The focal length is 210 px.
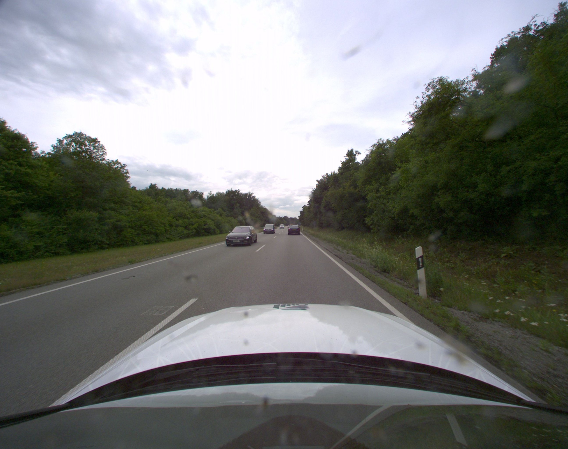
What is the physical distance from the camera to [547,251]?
567cm

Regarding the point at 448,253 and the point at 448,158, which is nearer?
the point at 448,253

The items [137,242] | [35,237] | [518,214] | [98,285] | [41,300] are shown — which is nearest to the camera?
[41,300]

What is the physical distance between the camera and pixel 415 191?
31.2 ft

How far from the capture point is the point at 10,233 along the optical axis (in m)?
13.5

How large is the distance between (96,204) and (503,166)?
95.9ft

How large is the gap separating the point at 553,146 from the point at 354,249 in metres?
8.53

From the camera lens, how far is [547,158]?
5.92m

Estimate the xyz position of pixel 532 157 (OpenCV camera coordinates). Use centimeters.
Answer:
(688, -181, 598)

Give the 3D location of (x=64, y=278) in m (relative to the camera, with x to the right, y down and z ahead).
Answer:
(-6.58, 1.60, 6.25)

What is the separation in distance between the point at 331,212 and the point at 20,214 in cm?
3267

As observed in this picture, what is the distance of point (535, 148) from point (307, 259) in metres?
8.32

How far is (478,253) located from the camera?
7474mm

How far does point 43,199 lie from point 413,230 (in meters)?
29.4

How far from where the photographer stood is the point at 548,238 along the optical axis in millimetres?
6224

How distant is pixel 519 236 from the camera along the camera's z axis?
656 cm

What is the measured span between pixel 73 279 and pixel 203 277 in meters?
3.75

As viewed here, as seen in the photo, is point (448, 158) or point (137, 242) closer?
point (448, 158)

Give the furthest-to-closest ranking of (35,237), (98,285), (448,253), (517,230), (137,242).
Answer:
1. (137,242)
2. (35,237)
3. (448,253)
4. (517,230)
5. (98,285)

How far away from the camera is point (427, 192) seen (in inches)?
359

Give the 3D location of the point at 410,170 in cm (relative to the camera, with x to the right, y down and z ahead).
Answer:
(755, -320, 1312)

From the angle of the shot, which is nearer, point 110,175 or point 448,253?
point 448,253

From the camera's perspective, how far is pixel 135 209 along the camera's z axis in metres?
26.7
